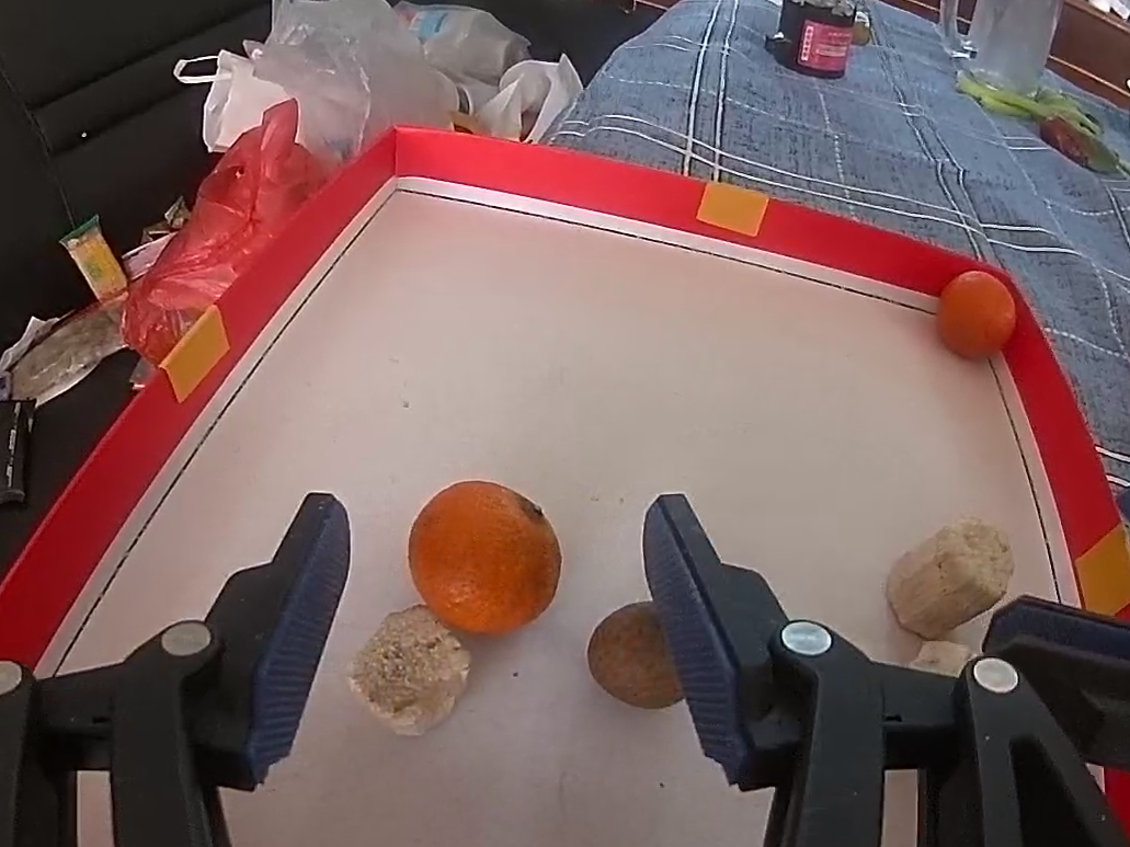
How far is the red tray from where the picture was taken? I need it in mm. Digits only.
250
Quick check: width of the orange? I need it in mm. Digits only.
28
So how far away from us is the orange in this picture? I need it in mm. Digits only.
119
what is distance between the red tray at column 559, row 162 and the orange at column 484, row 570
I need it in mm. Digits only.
172
